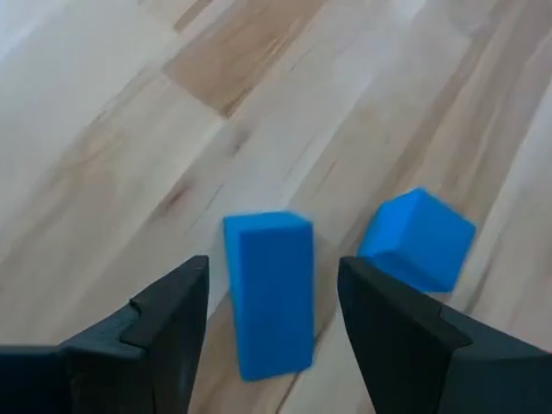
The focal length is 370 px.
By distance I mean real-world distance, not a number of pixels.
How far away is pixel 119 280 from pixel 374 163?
0.128m

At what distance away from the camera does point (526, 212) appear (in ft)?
0.669

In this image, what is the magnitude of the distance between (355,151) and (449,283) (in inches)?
2.89

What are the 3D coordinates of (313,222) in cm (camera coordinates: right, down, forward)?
(1.6, 0.7, 16.9)

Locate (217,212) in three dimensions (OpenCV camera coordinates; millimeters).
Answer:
(-25, 2, 158)

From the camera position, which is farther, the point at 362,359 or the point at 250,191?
the point at 250,191

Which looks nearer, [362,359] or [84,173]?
[362,359]

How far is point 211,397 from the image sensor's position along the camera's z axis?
0.140 metres

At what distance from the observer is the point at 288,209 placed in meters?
0.167

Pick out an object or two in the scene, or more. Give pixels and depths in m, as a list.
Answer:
- blue cube (416,239): 0.147 m
- blue bar-shaped block (268,292): 0.140 m

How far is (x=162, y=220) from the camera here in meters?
0.151

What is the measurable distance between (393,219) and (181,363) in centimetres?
11.2

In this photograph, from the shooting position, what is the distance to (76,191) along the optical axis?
0.472 feet

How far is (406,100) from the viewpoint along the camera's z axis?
0.201 metres

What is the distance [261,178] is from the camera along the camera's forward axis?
16.7 cm

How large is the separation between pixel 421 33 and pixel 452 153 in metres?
0.072

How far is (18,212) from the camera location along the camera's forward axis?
0.446ft

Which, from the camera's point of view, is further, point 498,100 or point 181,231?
point 498,100
